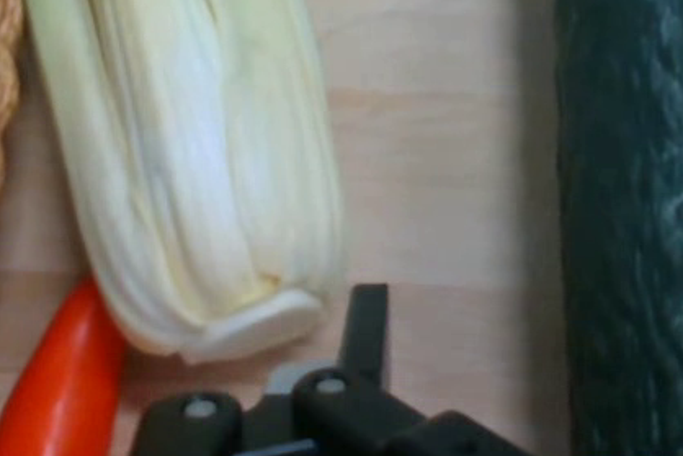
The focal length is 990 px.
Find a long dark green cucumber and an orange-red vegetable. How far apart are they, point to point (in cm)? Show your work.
Long dark green cucumber: pixel (642, 121), depth ≈ 19.6 cm
Orange-red vegetable: pixel (48, 433), depth ≈ 20.8 cm
Difference across the image ≈ 13.8 cm
Depth difference = 20.8 − 19.6 = 1.2 cm
Total distance = √(difference across the image² + depth difference²) = √(13.8² + 1.2²) = 13.9 cm
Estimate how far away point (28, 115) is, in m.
0.254
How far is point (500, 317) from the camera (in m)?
0.226
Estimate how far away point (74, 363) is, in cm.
21.5
